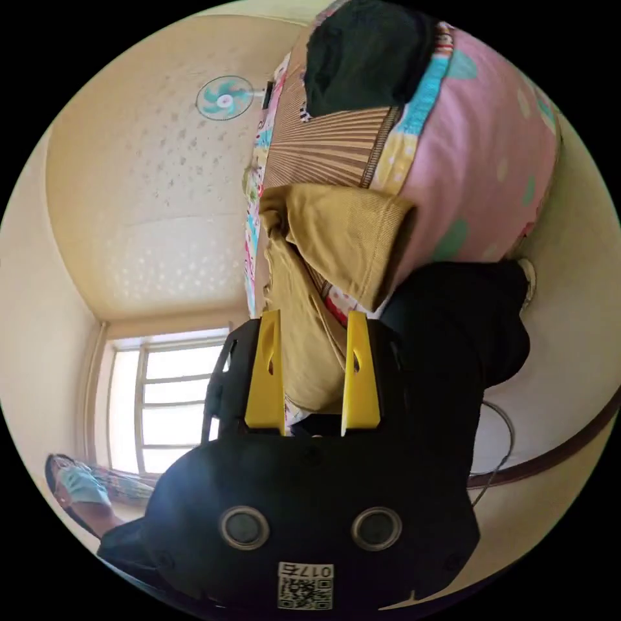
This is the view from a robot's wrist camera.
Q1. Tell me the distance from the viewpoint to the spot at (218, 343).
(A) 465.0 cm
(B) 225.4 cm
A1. (B) 225.4 cm

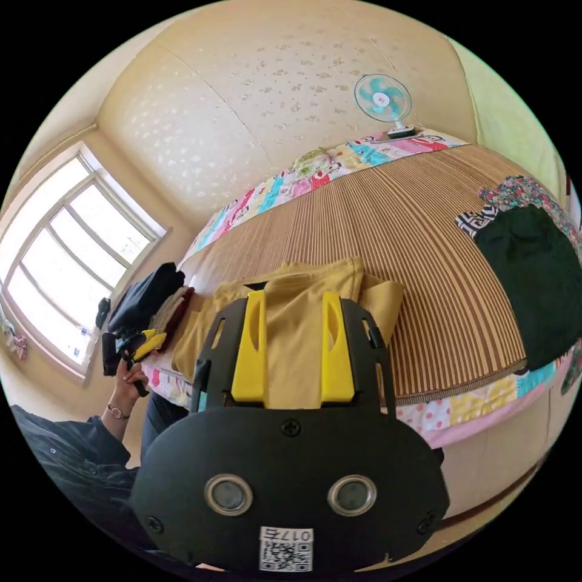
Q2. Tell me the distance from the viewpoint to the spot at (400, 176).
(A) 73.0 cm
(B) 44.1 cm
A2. (B) 44.1 cm

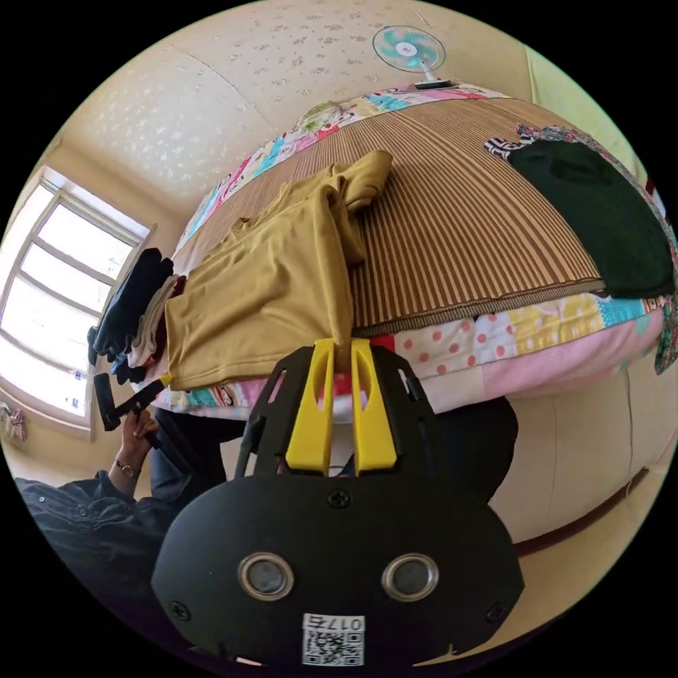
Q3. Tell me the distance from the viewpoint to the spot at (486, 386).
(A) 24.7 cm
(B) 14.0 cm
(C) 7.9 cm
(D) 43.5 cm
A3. (B) 14.0 cm

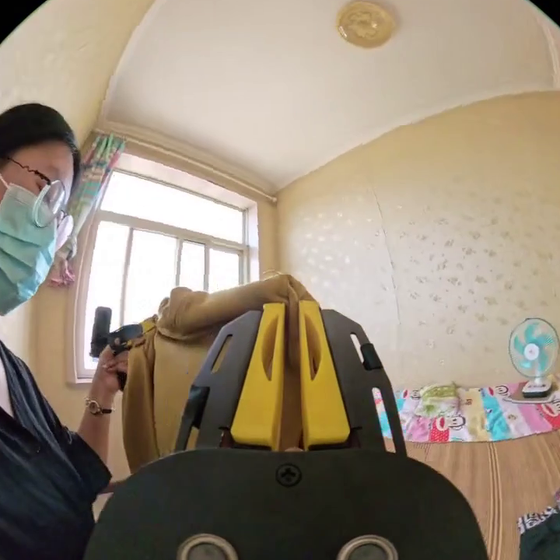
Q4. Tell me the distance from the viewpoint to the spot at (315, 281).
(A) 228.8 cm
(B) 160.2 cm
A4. (A) 228.8 cm

